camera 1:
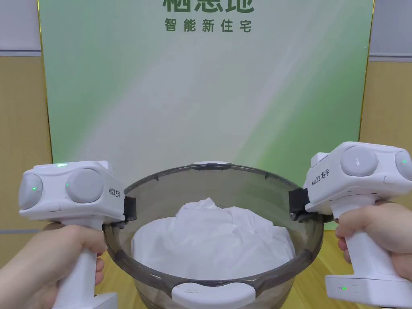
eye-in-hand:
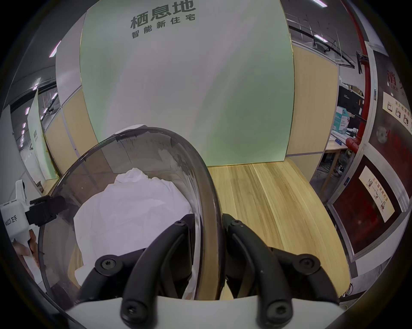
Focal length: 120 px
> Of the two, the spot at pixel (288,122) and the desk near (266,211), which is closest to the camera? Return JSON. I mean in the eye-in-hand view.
{"value": "desk near (266,211)"}
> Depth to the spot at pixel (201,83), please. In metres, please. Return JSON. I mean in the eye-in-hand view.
{"value_m": 0.429}
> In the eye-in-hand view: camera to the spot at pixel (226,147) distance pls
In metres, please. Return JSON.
{"value_m": 0.600}
